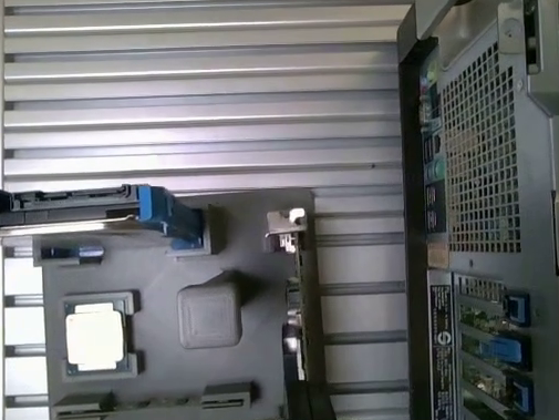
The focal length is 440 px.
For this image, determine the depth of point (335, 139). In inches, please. The camera is 14.2 in from point (335, 139).
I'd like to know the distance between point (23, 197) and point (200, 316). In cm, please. I'd say 9.7 cm.
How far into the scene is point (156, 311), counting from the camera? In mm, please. 336 mm or so.
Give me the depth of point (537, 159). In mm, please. Somewhere near 196 mm.
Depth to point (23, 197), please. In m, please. It's roughly 0.195 m from the lens.
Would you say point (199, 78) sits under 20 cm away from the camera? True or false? false
